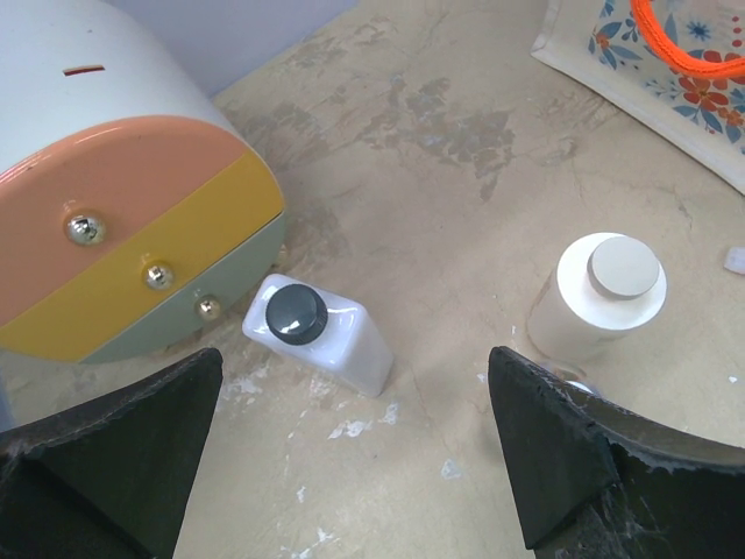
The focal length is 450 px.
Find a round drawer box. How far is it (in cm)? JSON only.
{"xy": [116, 210], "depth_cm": 28.4}
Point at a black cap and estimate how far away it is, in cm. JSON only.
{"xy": [296, 313], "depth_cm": 26.5}
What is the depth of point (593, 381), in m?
0.398
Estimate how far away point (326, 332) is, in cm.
27.7
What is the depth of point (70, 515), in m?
0.075
